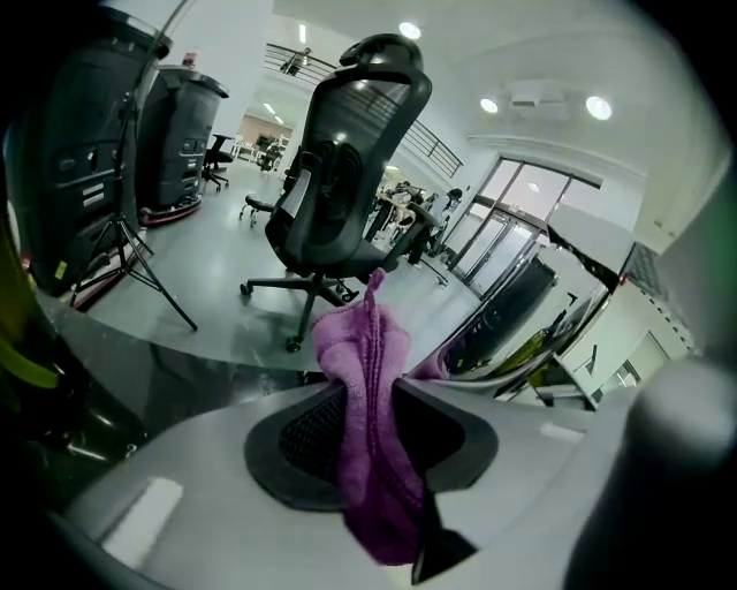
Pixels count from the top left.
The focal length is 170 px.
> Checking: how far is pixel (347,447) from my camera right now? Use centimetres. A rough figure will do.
Estimated at 9 cm.
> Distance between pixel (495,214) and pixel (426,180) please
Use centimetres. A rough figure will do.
Straight line: 234 cm.
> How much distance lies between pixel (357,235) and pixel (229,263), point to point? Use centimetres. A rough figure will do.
Roughly 88 cm in a straight line.
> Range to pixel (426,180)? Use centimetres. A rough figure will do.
Roughly 475 cm.
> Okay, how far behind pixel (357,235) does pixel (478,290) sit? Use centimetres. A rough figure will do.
Pixel (478,290) is farther by 355 cm.
